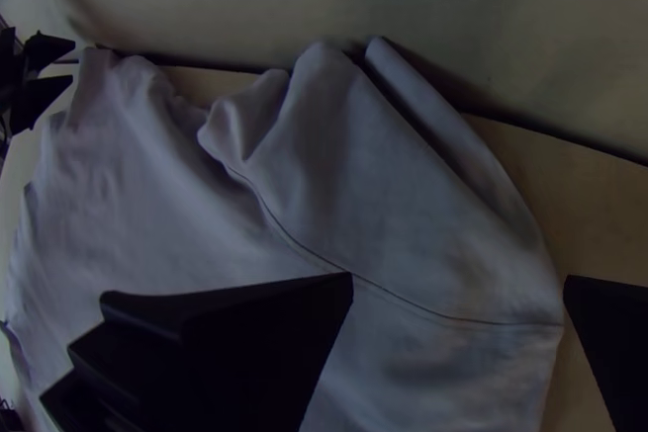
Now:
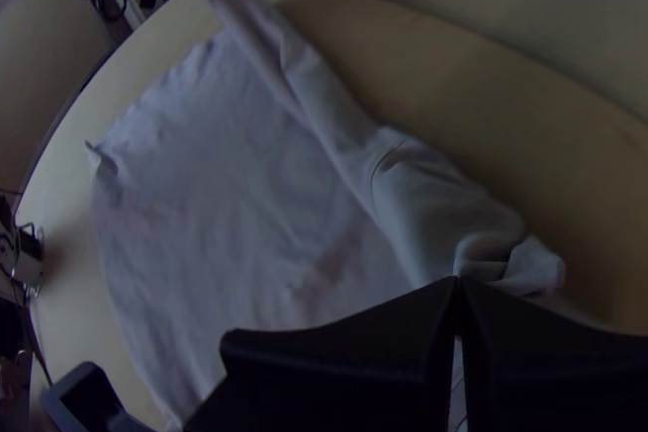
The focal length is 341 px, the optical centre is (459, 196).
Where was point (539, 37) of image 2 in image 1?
[269, 36]
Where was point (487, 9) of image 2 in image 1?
[202, 28]
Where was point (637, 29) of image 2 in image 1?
out of view
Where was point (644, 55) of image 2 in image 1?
out of view
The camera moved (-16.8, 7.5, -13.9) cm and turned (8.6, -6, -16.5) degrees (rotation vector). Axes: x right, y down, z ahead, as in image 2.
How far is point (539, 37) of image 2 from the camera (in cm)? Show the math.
In image 1: (269, 36)
Lens distortion: too large to triangulate
Depth ≈ 35.2 cm
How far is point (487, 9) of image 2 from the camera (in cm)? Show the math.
In image 1: (202, 28)
Lens distortion: too large to triangulate
Depth ≈ 35.8 cm
